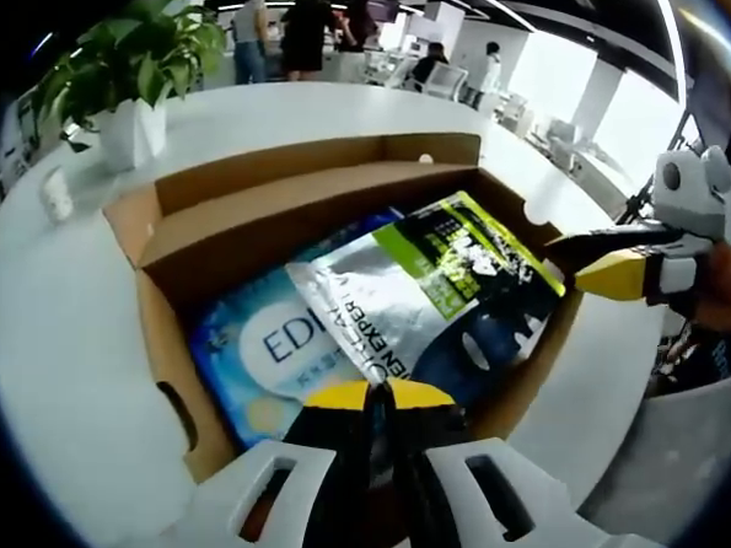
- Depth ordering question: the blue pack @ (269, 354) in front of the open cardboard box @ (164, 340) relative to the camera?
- No.
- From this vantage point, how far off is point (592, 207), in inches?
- 21.0 inches.
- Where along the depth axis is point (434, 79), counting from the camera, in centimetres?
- 224.7 centimetres.
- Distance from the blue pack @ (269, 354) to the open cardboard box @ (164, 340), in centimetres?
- 6.1 centimetres.
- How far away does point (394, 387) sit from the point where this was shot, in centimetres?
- 10.0 centimetres.
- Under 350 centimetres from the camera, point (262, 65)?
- Yes.
